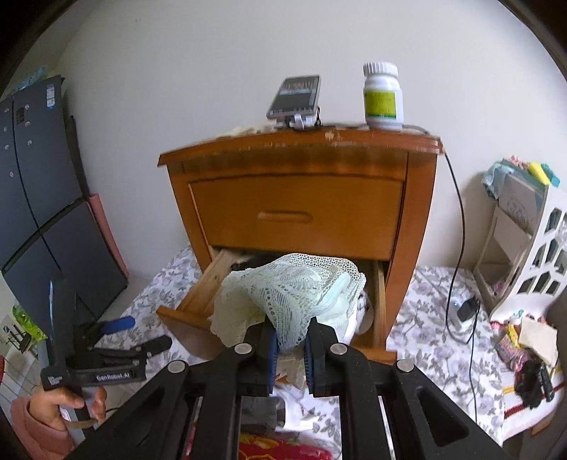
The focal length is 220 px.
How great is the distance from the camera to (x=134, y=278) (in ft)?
4.662

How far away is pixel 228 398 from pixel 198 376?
21 mm

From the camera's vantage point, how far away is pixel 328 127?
257 mm

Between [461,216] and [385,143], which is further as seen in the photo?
[461,216]

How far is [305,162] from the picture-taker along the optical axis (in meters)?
0.307

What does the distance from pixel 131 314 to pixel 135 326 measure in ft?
0.240

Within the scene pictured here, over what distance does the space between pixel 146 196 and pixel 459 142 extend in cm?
137.0

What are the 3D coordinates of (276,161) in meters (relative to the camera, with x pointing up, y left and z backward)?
(0.135, 0.017, -0.316)

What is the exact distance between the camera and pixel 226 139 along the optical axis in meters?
0.291

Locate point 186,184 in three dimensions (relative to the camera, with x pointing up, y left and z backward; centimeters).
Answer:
(12.5, 19.9, -37.7)

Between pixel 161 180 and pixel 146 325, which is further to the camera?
pixel 161 180

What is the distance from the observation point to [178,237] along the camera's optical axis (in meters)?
1.032

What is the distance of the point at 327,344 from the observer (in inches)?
3.19

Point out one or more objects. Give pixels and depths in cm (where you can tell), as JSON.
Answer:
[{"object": "phone", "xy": [296, 96], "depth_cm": 30.4}, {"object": "white rack", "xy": [525, 255]}, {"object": "pill bottle", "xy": [383, 96], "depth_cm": 21.6}]

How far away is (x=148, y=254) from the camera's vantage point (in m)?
1.226

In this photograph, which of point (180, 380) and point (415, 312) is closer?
point (180, 380)

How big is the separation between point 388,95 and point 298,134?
13.9 cm

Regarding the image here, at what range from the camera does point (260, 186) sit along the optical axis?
13.83 inches
